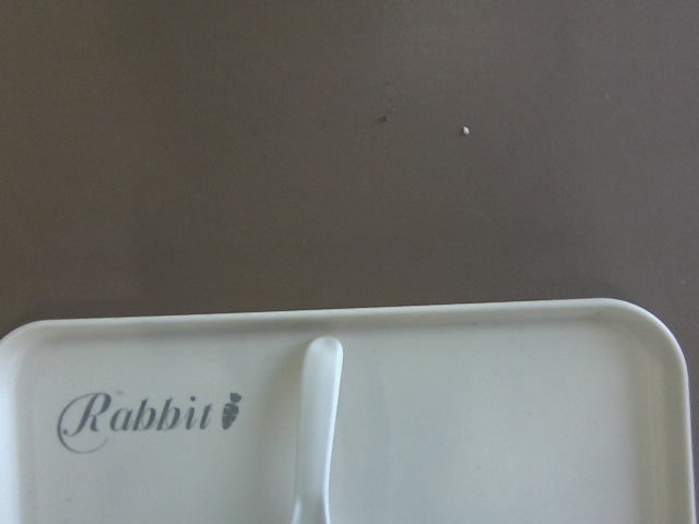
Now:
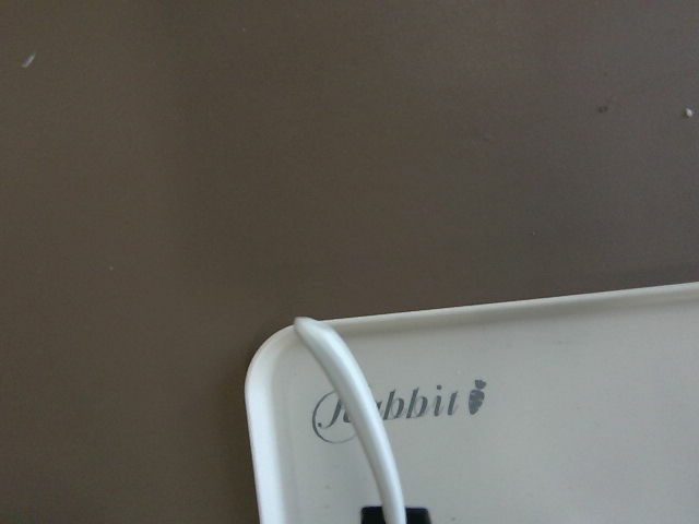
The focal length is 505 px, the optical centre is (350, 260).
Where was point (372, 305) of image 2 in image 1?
[133, 305]
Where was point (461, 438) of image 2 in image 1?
[211, 454]
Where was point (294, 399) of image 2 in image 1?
[40, 401]
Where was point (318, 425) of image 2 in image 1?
[63, 432]
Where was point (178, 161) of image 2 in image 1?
out of view
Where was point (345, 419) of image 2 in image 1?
[93, 427]
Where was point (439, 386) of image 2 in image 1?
[193, 398]
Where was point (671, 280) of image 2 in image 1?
[435, 301]
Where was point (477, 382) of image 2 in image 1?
[233, 395]
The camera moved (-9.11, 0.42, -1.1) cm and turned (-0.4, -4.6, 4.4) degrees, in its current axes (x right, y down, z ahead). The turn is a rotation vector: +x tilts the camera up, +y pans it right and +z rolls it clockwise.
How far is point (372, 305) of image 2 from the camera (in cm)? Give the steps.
Same point in image 1: (133, 305)
Lens distortion: small
With the camera's turn undone = (133, 305) rotated by (0.4, 4.6, -4.4) degrees = (183, 315)
Shift in x = 183 − 372 = -189 px
Pixels from centre = 183 − 350 = -167 px
Depth = (focal length × move right − pixels from centre × move ahead) / shift = (505 × (-9.11) − (-167) × (-1.1)) / (-189) = (-4600.55 − 183.7) / (-189) = -4784.25 / (-189) = 25.3 cm
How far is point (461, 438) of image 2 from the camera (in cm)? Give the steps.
Same point in image 1: (211, 454)
Lens distortion: small
With the camera's turn undone = (211, 454) rotated by (0.4, 4.6, -4.4) degrees = (269, 455)
Shift in x = 269 − 461 = -192 px
Pixels from centre = 269 − 350 = -81 px
Depth = (focal length × move right − pixels from centre × move ahead) / shift = (505 × (-9.11) − (-81) × (-1.1)) / (-192) = (-4600.55 − 89.1) / (-192) = -4689.65 / (-192) = 24.4 cm
